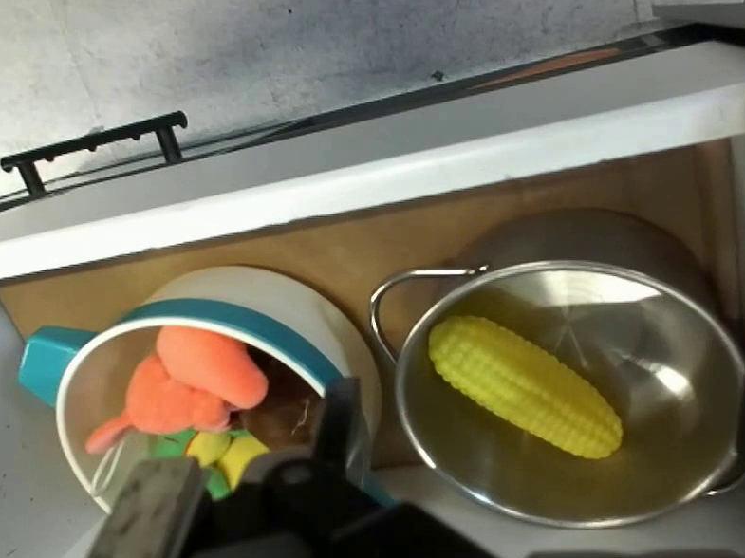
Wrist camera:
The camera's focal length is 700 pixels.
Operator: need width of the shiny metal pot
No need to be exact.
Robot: I'd say 0.12 m.
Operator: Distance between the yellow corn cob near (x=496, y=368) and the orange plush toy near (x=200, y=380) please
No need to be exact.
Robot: Looks like 0.11 m.
